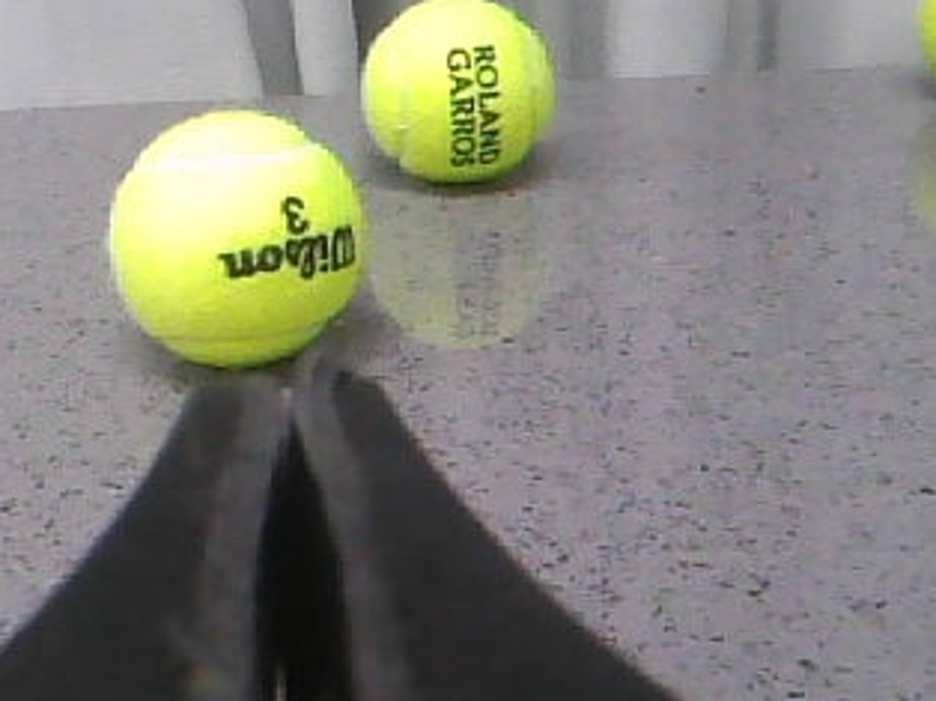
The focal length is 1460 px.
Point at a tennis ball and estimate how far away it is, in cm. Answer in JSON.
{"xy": [236, 225], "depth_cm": 36.6}
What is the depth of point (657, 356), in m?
0.392
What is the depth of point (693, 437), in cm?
34.8
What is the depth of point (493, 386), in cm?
38.1
